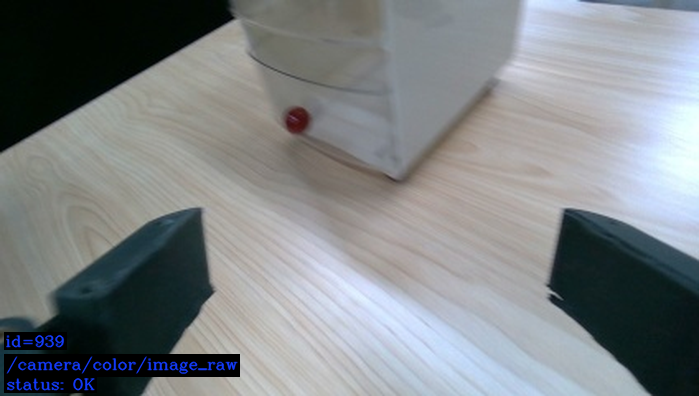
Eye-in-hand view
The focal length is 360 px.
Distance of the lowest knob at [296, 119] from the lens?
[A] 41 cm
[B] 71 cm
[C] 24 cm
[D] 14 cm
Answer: C
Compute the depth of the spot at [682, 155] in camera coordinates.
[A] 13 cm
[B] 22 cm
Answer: B
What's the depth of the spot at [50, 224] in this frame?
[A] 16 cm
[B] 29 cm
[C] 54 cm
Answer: B
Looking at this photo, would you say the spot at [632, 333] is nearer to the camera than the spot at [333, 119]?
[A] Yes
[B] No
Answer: A
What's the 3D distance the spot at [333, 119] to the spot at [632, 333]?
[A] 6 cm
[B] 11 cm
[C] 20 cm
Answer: C
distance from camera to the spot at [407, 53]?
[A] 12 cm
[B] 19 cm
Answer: B
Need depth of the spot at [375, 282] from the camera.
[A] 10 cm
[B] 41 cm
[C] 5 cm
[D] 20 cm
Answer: D
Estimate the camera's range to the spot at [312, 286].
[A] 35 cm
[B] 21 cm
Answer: B
